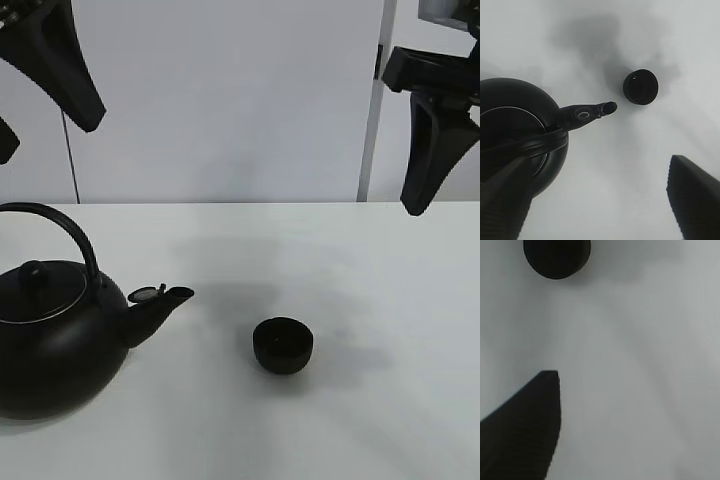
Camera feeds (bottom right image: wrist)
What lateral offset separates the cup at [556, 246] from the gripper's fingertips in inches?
left 2.4
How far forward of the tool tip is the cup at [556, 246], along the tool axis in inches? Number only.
8.4
